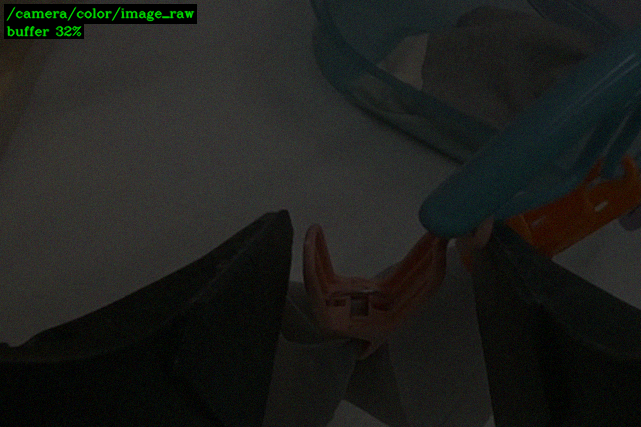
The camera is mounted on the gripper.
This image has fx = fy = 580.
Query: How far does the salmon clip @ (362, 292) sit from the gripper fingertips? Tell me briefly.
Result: It measures 18 mm.
